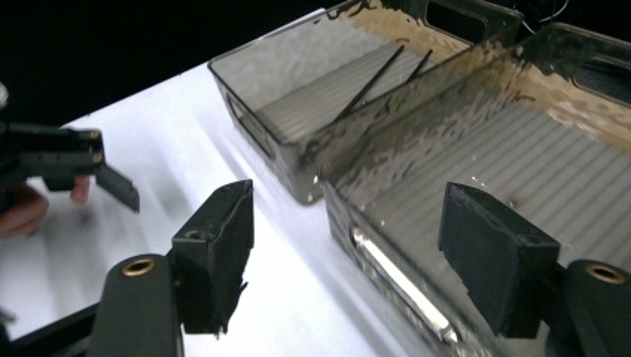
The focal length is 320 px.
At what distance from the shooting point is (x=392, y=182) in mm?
280

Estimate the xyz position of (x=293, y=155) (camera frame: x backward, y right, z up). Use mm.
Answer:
(-229, -15, 16)

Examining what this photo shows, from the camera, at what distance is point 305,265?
0.814 ft

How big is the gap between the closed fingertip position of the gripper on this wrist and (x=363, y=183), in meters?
0.140

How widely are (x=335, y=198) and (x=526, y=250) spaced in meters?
0.136

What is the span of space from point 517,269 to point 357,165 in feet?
0.540

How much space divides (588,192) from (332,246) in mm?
207

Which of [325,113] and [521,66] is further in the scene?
[325,113]

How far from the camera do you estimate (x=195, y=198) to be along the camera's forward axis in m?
0.306

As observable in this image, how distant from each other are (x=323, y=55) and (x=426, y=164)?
183mm

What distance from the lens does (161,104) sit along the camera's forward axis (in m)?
0.409

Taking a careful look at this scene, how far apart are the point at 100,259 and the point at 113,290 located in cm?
27.1

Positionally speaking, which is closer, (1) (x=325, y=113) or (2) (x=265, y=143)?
(2) (x=265, y=143)

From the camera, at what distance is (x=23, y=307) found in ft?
0.853

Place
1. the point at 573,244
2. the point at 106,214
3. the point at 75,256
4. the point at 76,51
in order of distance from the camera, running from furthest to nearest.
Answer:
the point at 76,51 → the point at 106,214 → the point at 75,256 → the point at 573,244

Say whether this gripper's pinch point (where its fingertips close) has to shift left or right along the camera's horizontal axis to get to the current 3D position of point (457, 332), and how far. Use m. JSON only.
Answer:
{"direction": "right", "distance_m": 0.059}

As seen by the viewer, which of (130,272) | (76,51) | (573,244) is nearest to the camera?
(130,272)

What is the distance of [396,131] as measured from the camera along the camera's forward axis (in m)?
0.233

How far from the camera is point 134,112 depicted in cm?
40.6

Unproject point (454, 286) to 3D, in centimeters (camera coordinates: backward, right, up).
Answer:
(-22.2, 9.6, -7.4)

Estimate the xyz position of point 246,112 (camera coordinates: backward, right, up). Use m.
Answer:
(-0.261, -0.056, 0.053)

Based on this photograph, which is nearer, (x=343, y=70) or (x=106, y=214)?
(x=106, y=214)

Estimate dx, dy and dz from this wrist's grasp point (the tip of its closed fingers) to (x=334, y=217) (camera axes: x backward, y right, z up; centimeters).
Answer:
(-11.1, 0.4, -2.1)

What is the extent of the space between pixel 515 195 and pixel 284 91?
0.259 meters

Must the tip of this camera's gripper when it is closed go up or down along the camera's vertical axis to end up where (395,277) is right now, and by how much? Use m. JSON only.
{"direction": "down", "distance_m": 0.050}

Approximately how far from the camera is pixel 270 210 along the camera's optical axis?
0.935 feet

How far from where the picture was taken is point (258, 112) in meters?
0.372
